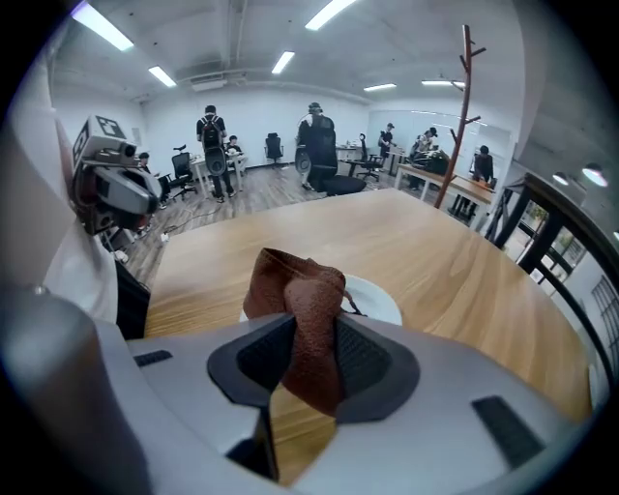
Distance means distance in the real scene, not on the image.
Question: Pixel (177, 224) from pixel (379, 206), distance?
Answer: The estimated distance from pixel (379, 206) to pixel (177, 224) is 280.8 centimeters.

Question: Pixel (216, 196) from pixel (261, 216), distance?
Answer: The estimated distance from pixel (261, 216) to pixel (216, 196) is 303.0 centimeters.

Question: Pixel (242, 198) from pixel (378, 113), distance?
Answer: The estimated distance from pixel (378, 113) to pixel (242, 198) is 555.1 centimeters.

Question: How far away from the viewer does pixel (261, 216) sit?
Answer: The depth of pixel (261, 216) is 35.0 centimeters.

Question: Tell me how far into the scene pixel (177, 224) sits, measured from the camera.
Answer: In this image, the depth of pixel (177, 224) is roughly 185.6 centimeters.

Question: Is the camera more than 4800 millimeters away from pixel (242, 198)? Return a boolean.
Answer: False

